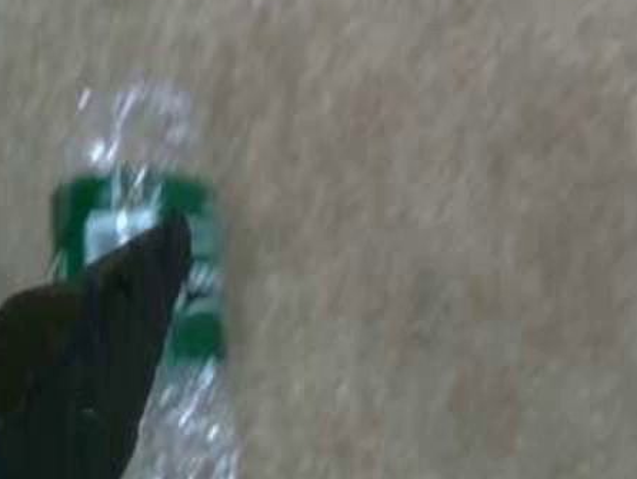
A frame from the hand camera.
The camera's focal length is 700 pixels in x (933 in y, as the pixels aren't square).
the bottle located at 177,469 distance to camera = 11.2 inches.
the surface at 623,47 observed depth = 11.4 inches.
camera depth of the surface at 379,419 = 10.7 inches.
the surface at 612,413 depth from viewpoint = 9.9 inches.
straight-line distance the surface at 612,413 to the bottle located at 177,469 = 6.7 inches.
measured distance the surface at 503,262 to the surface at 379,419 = 2.7 inches.
